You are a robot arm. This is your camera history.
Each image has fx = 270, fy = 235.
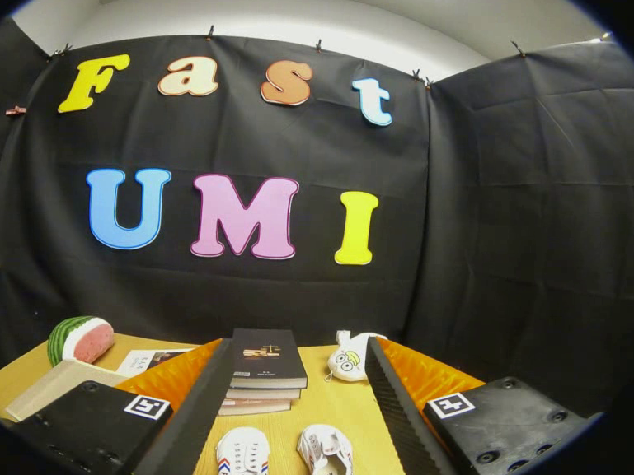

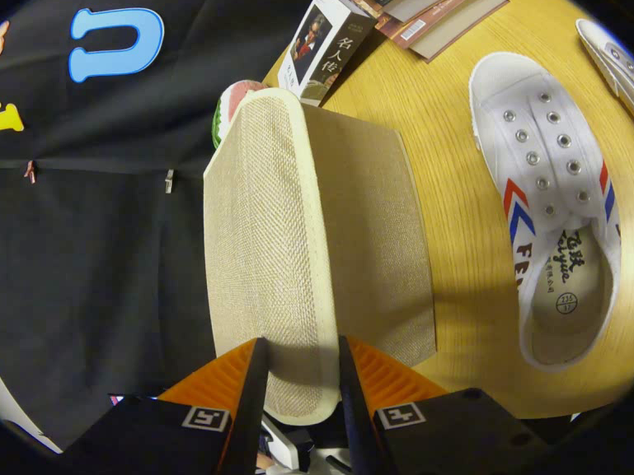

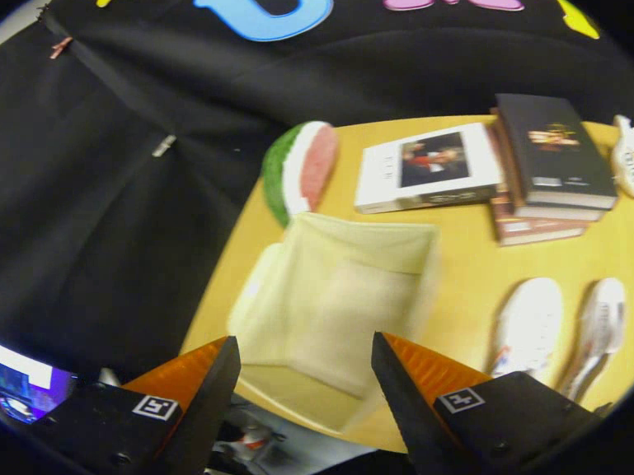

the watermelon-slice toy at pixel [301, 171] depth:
521 mm
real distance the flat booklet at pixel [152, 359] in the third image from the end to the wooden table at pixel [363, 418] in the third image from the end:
543 mm
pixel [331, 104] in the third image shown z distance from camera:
730 mm
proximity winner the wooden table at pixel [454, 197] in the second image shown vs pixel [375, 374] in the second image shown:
pixel [375, 374] in the second image shown
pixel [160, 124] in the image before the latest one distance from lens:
790 mm
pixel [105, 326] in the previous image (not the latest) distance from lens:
780 mm
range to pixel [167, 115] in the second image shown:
761 mm
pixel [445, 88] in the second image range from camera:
219 mm
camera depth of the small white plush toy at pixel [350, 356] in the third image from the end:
640 mm
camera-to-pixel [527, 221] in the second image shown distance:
141 mm
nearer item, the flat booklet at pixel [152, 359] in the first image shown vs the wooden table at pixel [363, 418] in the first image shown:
the wooden table
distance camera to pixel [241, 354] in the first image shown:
554 mm
